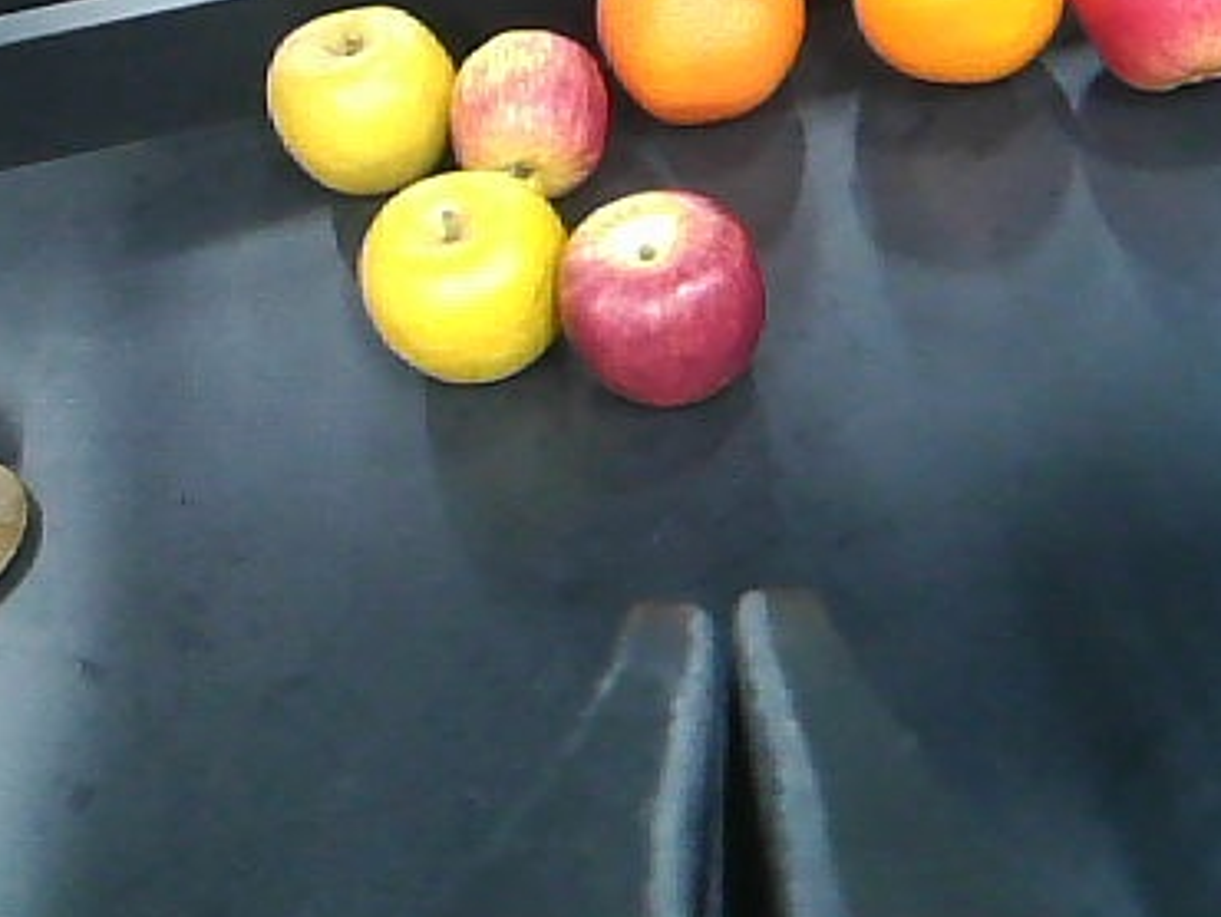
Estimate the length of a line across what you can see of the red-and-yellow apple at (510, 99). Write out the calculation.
Actual span ≈ 6.5 cm
Edges: (457, 82), (604, 131)
Span in the image = √((604 − 457)² + (131 − 82)²) = 155 px
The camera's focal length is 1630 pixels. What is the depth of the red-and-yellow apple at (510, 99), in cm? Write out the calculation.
Depth = focal length × actual span / span in the image = 1630 × 6.5 / 155 = 68.4 cm
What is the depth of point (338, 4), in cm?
74.5
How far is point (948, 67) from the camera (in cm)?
69.7
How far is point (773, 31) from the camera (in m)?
0.69
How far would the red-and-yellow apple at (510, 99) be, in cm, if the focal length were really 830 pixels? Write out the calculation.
Depth = focal length × actual span / span in the image = 830 × 6.5 / 155 = 34.8 cm
